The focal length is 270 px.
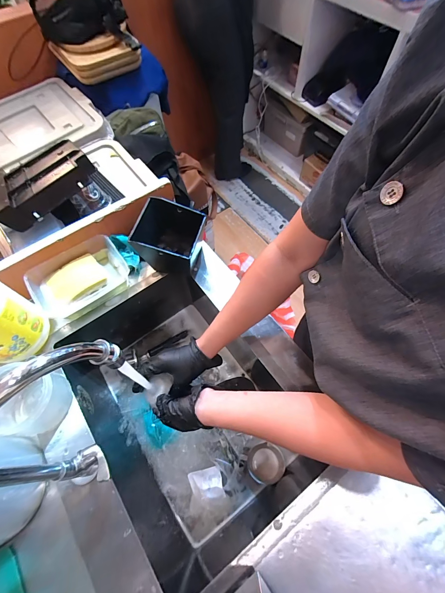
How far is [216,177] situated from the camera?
1.74 meters

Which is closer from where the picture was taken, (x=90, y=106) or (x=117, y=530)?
(x=117, y=530)

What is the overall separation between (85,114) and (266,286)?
0.90 metres

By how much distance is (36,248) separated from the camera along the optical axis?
498 millimetres

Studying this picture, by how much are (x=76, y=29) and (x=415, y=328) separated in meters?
1.24

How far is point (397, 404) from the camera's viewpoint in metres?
0.24

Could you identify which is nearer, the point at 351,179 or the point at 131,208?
the point at 351,179

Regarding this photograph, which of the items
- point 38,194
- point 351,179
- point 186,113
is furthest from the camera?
point 186,113

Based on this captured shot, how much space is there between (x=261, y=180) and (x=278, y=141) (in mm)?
302

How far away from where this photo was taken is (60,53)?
91.2cm

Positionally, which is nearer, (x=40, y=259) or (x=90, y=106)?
(x=40, y=259)

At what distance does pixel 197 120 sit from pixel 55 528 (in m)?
1.73

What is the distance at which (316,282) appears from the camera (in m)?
0.36

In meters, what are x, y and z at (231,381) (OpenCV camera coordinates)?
(0.020, 0.201, 0.635)

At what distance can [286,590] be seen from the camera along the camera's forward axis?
1.171 ft

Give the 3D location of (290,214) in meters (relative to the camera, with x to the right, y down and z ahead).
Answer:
(0.407, -0.489, 1.613)

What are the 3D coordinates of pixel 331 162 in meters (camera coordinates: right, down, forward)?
(0.119, -0.146, 0.294)

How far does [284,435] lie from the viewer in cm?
33.7

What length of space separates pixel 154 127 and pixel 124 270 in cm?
74.1

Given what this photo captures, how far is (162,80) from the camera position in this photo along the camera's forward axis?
1.04m

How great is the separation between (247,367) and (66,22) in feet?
3.84

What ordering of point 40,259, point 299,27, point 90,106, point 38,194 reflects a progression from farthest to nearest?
point 299,27
point 90,106
point 38,194
point 40,259

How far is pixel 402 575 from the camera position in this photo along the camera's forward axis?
35.6 centimetres
